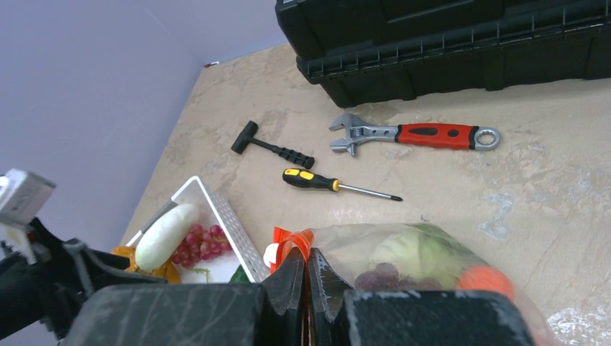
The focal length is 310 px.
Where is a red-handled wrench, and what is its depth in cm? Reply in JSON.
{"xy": [450, 136], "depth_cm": 42.5}
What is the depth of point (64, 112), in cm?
65.9
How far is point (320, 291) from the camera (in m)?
0.085
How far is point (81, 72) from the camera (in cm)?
68.8
